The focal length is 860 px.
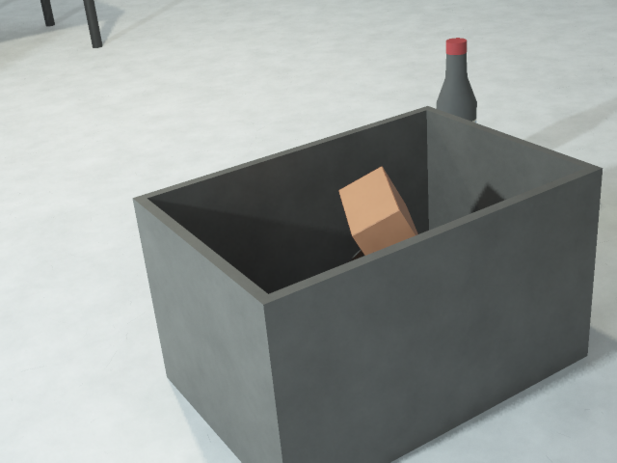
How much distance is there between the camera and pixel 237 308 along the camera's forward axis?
702 millimetres

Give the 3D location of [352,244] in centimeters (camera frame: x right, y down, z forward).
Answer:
(5.2, 1.5, 102.2)

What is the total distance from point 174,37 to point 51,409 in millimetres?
1603

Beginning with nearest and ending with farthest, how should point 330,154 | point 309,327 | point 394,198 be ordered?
point 309,327 < point 394,198 < point 330,154

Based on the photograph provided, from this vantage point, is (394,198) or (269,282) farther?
(269,282)

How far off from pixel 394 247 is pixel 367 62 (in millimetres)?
1329

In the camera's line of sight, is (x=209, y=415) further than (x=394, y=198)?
Yes

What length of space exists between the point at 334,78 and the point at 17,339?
104.8 centimetres

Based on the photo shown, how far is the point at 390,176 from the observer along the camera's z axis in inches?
40.07

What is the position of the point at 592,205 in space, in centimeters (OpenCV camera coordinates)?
(27.7, -2.5, 83.8)

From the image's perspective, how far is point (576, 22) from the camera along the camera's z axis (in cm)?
214.3

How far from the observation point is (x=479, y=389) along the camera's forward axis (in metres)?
0.841

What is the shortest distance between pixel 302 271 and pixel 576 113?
2.672 ft

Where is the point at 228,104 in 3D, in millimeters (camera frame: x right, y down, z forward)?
(-166, -264, 1789)

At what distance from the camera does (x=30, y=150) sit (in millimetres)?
1637

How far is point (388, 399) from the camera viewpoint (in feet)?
2.534

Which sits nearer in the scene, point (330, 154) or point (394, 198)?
point (394, 198)

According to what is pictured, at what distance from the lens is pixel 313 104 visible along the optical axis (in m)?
1.745

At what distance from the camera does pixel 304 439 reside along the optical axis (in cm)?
73.0

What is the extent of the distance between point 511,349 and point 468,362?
5.8 cm

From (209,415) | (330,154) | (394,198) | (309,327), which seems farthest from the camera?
(330,154)

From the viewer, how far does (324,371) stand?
715mm

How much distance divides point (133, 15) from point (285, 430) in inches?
84.62
